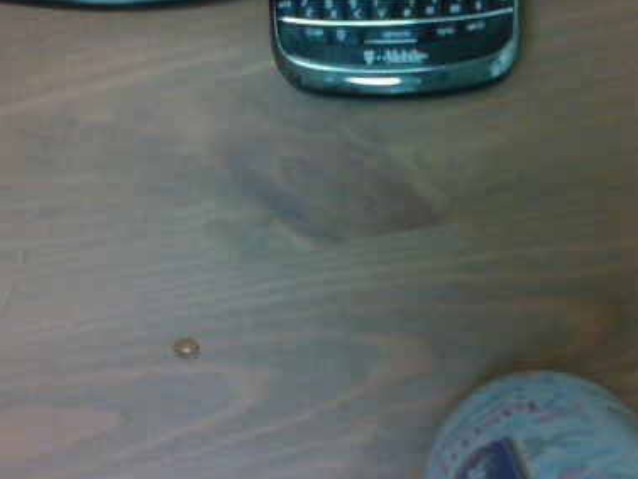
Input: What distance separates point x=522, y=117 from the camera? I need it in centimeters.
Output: About 25.1 cm from the camera.
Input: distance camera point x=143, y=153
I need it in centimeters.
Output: Looks like 26.3 cm.
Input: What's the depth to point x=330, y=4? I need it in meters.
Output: It's roughly 0.243 m from the lens.
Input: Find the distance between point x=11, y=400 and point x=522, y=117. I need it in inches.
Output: roughly 5.8 in
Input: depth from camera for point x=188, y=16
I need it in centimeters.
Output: The depth is 25.8 cm.
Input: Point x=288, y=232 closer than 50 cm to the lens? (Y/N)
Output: Y
